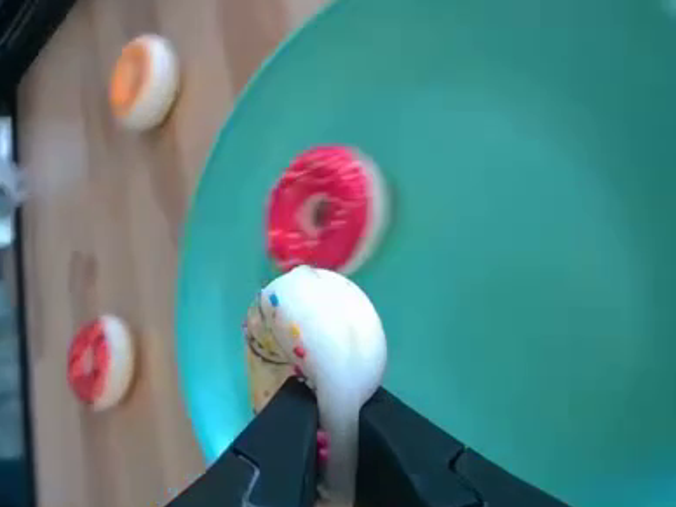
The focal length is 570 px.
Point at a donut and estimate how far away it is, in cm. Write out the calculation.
Pixel: (326, 211)
Edges: (269, 209), (387, 209)
Size in pixels = 387 − 269 = 118 px
Real size ≈ 4.4 cm
Distance = focal length × real size ÷ size in pixels = 570 × 4.4 ÷ 118 = 21.3 cm
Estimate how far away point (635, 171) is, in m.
0.14
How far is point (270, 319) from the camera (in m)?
0.11
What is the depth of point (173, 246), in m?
0.29
